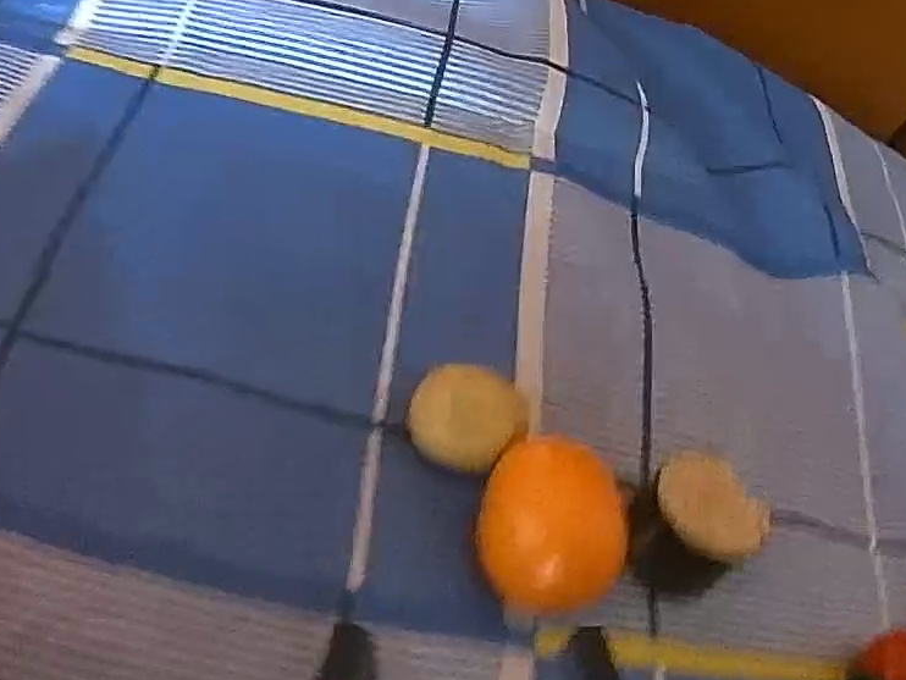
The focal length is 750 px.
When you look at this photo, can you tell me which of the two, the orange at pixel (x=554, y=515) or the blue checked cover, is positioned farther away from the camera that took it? blue checked cover
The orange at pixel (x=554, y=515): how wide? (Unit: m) 0.034
